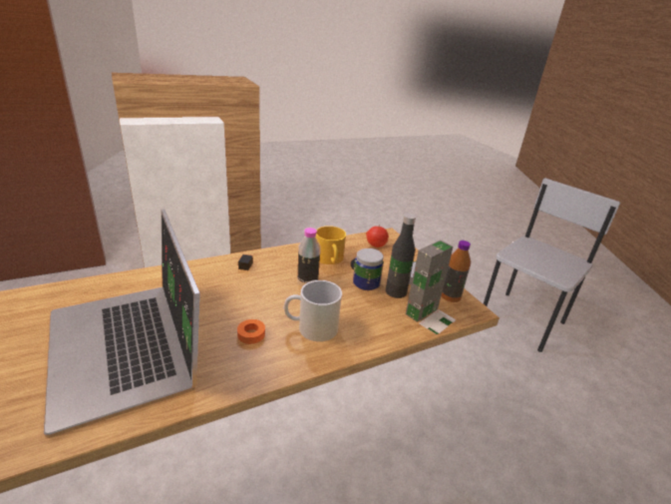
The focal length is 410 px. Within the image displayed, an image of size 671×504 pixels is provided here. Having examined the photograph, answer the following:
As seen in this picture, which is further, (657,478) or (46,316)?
(657,478)

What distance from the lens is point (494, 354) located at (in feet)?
7.54

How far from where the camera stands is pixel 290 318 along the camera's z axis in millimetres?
957

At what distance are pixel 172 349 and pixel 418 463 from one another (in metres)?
1.28

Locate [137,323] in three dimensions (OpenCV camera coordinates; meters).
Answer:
(-0.431, 0.156, 0.930)

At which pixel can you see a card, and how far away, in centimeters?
(437, 321), 102.6 centimeters

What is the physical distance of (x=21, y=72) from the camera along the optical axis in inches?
82.48

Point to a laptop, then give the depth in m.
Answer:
(124, 348), 0.867 m

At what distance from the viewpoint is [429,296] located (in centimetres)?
100.1

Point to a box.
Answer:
(428,279)

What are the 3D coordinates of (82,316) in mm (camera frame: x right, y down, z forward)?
(-552, 141, 939)

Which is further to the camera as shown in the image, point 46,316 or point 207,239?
point 207,239

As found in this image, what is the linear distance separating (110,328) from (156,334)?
0.324 feet

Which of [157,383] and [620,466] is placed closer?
[157,383]

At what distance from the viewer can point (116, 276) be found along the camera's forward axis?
109.2 cm

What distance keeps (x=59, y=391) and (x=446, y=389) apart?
5.648 ft

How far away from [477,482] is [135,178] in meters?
2.01

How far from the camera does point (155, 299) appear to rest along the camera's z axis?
3.293 ft

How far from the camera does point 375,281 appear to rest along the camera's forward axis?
1103mm

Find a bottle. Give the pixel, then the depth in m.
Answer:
(457, 272), 1.055 m

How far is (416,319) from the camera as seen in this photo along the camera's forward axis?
1.02 meters
